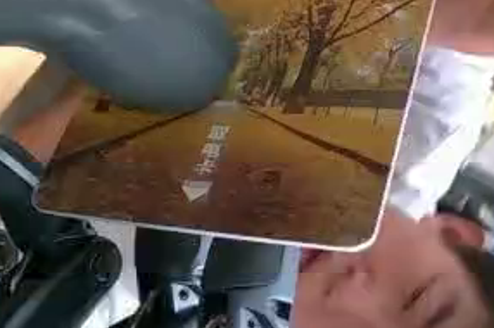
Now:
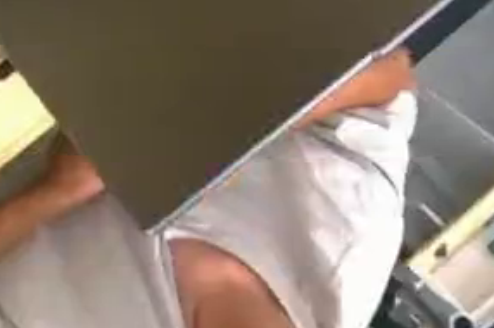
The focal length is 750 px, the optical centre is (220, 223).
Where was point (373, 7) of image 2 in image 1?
out of view
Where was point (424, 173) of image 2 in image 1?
hidden
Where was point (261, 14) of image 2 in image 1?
out of view
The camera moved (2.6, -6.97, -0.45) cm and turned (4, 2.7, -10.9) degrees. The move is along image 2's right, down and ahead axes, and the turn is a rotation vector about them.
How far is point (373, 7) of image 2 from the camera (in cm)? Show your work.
In image 1: out of view, so can't triangulate
Depth ≈ 34.5 cm
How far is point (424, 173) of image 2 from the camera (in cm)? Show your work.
In image 1: hidden, so can't triangulate
Depth ≈ 282.4 cm
